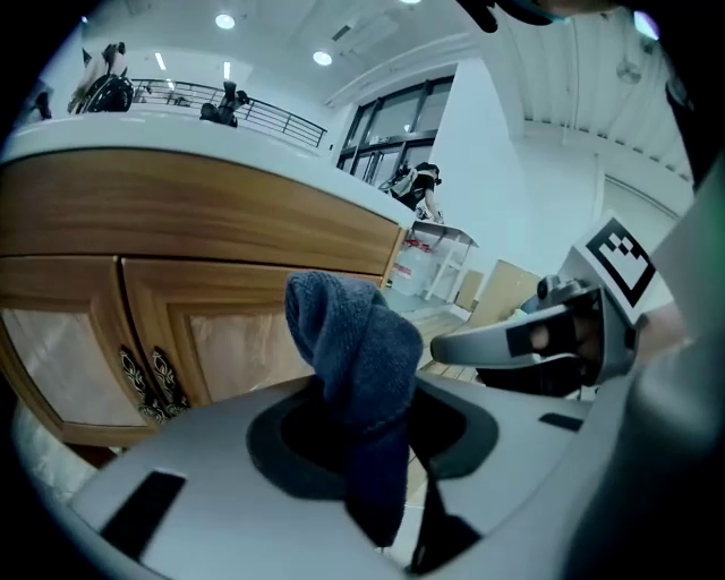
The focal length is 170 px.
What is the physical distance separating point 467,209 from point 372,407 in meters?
2.480

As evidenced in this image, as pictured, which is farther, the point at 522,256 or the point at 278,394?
the point at 522,256

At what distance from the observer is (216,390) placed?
15.3cm

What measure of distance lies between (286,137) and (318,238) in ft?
18.848

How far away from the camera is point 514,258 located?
1558 millimetres

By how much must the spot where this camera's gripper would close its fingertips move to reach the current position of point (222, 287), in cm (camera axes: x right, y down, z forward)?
(-12.5, -5.5, 0.8)

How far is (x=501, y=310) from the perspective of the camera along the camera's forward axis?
1630mm

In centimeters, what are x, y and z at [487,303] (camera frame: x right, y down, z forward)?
(142.9, 15.5, 173.7)

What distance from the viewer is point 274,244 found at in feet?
0.437

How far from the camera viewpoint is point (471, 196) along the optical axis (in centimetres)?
182.3

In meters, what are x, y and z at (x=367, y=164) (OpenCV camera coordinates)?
(0.073, -2.943, 3.505)

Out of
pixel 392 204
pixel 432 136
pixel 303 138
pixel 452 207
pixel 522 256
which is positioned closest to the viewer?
pixel 392 204

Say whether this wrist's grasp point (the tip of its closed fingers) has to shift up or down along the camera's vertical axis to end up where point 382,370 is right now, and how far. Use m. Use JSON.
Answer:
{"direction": "up", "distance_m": 0.018}

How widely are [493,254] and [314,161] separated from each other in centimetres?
224.6

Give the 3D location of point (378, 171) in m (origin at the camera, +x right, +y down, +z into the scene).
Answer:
(0.315, -2.585, 3.301)

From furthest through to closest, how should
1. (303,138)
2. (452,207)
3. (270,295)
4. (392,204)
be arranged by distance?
(303,138) > (452,207) > (392,204) > (270,295)

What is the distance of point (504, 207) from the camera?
1.578 meters

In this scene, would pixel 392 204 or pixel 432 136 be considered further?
pixel 432 136

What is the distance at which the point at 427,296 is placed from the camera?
5.724 feet

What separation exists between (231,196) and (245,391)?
0.231 meters

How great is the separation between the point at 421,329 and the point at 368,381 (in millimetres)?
1298

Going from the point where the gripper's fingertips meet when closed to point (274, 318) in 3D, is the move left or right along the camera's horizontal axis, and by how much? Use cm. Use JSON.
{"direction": "left", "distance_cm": 10.5}

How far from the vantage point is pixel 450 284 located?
1.876 metres

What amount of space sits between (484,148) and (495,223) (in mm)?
1097

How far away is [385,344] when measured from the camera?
0.076 meters

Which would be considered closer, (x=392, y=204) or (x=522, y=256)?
(x=392, y=204)

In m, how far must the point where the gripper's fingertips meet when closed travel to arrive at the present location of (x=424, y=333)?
1.204
